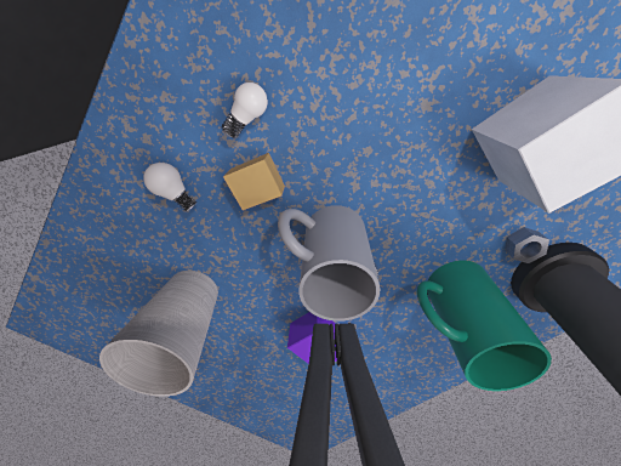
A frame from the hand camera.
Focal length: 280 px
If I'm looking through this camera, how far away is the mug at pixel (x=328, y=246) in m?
0.234 metres.

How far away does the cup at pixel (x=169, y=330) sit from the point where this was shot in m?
0.267 metres.

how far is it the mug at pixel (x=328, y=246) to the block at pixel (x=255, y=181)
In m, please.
0.094 metres.

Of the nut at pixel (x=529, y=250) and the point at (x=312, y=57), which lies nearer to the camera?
The point at (x=312, y=57).

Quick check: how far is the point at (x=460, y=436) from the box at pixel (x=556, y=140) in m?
2.552 metres.

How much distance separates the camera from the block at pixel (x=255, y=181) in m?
0.264 metres.

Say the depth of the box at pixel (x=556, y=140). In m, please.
0.189 metres.

